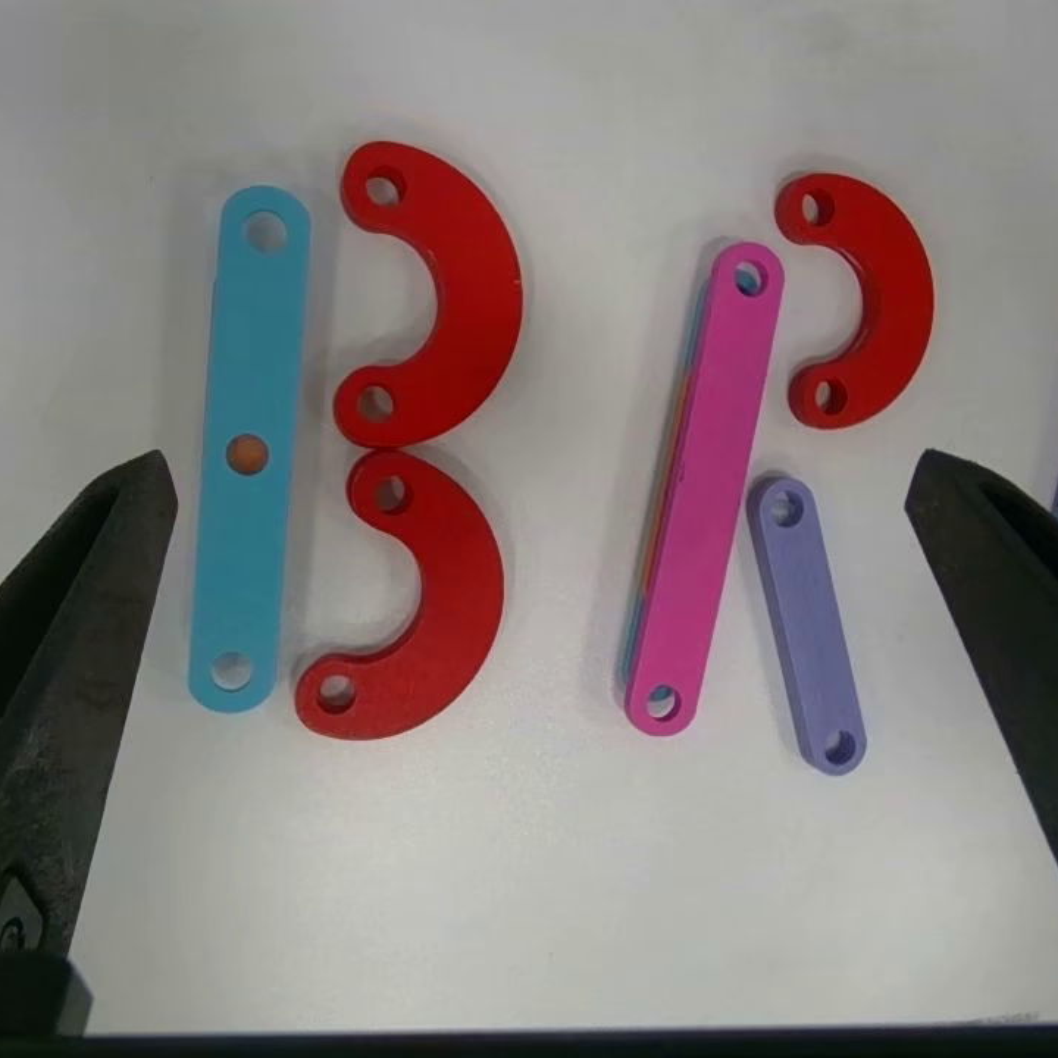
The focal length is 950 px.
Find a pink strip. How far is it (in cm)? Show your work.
Location: (684, 585)
Opposite edges: (654, 733), (755, 243)
Size in the image = √((755 − 654)² + (733 − 243)²) = 500 px
Physical size ≈ 13.1 cm
Depth = focal length × physical size / size in the image = 950 × 13.1 / 500 = 24.9 cm
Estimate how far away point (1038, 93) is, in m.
0.276
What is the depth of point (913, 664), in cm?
28.1
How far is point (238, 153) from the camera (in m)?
0.222
